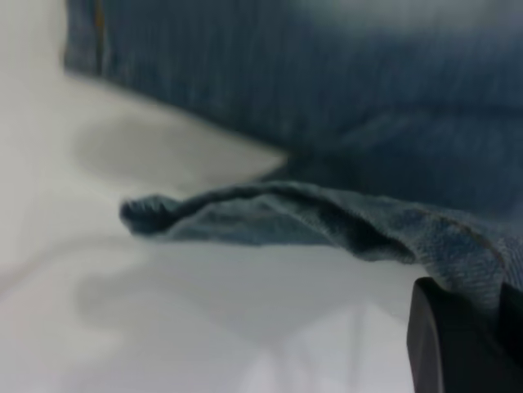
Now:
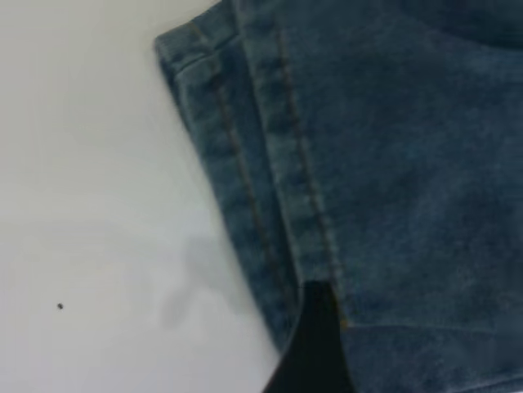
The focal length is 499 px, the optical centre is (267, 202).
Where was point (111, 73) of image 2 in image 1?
out of view
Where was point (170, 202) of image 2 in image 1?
out of view
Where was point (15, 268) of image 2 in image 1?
out of view
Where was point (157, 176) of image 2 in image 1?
out of view
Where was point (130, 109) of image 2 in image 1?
out of view
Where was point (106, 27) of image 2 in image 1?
out of view
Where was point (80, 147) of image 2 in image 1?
out of view
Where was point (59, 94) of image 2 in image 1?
out of view
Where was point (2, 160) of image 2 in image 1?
out of view
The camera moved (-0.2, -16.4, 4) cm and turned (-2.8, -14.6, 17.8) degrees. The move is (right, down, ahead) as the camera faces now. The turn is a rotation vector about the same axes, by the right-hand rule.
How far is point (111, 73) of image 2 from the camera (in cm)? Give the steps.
In image 1: out of view, so can't triangulate
Estimated depth: about 32.5 cm
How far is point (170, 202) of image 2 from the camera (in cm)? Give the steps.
In image 1: out of view, so can't triangulate
Estimated depth: about 31.8 cm
